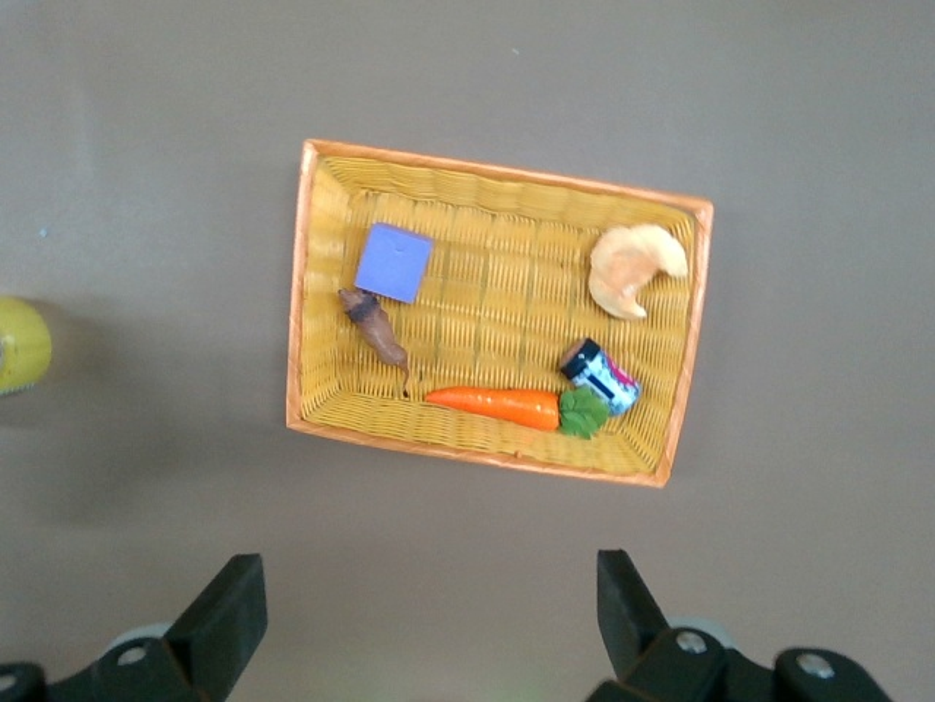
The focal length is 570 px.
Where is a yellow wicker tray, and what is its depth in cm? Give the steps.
Position in the image: (497, 446)
Edges: (292, 285), (696, 346)
Size in pixels = sqrt((696 - 292)^2 + (346 - 285)^2) = 409 px
Actual size ≈ 39.4 cm
Distance from the camera = focal length * actual size / size in pixels = 570 * 39.4 / 409 = 54.9 cm
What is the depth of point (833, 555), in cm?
64.0
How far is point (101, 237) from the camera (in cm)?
60.8
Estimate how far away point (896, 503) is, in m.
0.630
